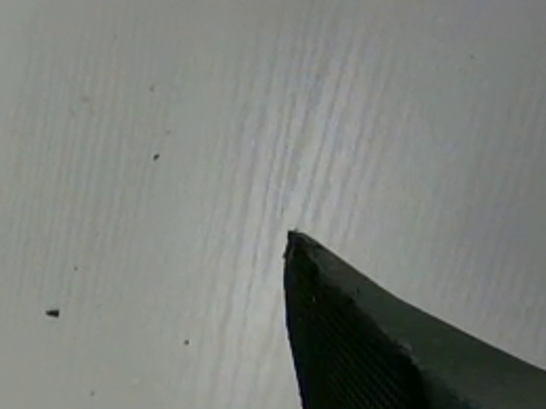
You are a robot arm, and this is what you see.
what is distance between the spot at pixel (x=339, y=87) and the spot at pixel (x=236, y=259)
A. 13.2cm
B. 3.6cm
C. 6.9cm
C

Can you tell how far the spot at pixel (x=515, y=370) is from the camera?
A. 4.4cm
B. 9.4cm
B

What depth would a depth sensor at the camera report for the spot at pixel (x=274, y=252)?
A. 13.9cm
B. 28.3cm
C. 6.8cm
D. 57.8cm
B

